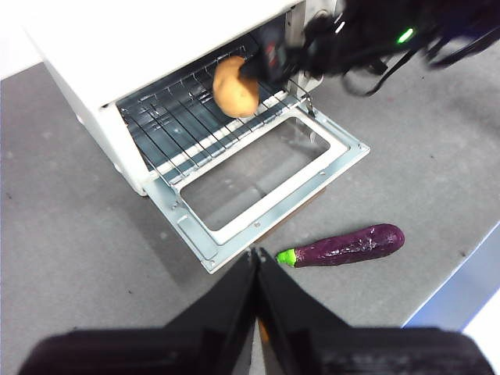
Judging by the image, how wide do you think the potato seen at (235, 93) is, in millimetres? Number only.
60
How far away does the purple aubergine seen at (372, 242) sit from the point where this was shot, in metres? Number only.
0.444
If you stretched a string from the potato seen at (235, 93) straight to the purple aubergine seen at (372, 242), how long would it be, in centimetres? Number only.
25.9
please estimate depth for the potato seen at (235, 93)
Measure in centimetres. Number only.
46.4
